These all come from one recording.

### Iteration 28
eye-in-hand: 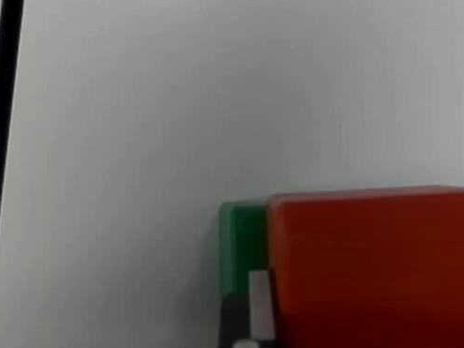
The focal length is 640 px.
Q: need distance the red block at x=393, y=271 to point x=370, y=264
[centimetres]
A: 0.5 cm.

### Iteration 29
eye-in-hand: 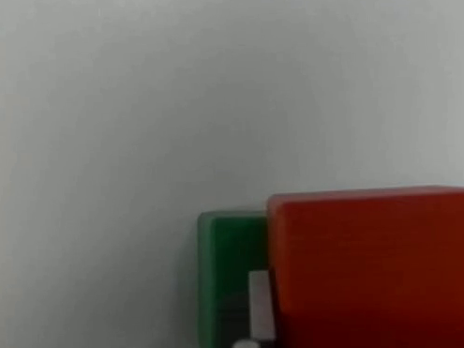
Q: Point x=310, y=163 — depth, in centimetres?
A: 24.0 cm.
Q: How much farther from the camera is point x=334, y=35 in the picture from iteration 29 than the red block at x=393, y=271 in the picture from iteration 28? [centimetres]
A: 10.2 cm.
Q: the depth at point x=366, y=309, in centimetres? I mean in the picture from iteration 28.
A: 14.1 cm.
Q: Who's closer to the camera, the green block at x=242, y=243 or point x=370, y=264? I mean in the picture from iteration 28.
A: Point x=370, y=264.
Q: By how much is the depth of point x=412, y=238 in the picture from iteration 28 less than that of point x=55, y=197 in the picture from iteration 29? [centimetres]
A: 8.9 cm.
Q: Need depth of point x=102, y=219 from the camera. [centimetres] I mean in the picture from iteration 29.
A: 23.1 cm.
